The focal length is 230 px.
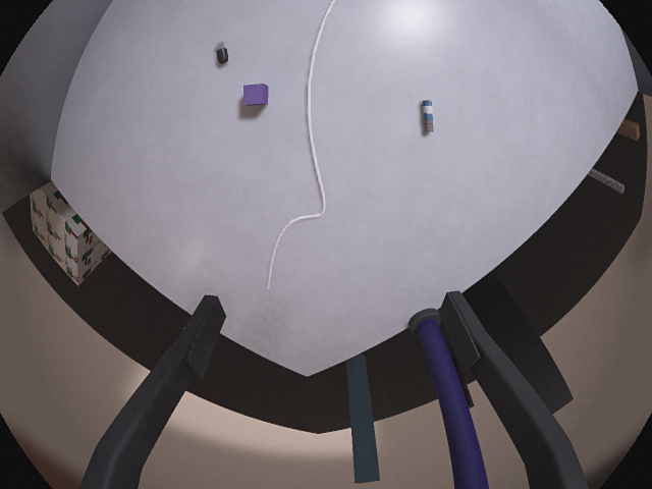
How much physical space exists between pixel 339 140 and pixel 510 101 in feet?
1.105

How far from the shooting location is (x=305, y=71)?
0.260 meters

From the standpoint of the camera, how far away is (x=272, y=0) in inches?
7.46

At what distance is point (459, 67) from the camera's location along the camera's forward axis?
0.242m

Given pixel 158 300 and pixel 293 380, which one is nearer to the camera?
pixel 158 300

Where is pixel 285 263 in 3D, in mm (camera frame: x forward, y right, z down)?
(434, -78, 36)

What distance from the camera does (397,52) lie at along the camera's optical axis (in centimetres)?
24.0

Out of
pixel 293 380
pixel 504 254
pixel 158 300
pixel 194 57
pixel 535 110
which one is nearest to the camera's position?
pixel 194 57

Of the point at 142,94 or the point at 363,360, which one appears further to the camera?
the point at 363,360

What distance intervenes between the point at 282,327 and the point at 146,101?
22.79 inches

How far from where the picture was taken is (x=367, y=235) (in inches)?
15.94

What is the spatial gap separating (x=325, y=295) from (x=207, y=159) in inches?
13.97

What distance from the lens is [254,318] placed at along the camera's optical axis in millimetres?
523

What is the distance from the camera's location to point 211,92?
26.5 centimetres

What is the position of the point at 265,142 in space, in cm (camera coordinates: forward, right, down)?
(31.5, -9.2, -15.6)

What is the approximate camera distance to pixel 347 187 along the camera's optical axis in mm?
358

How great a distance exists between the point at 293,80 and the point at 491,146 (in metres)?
0.352
